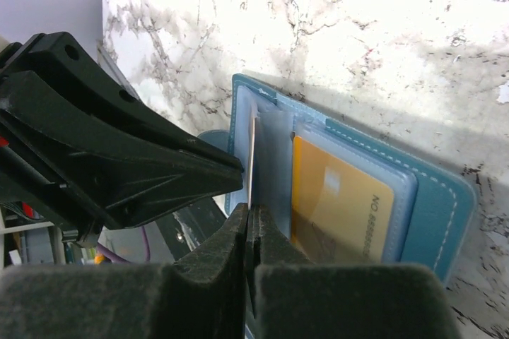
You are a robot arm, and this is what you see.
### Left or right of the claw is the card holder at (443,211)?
Right.

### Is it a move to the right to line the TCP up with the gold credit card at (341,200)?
Yes.

